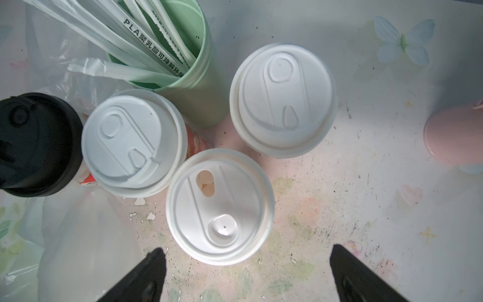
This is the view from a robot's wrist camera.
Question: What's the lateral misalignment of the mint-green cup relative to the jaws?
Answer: Close to 57mm to the left.

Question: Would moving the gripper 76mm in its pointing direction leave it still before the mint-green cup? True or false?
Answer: True.

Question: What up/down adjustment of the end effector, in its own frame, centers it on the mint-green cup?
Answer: Target offset 61mm up.

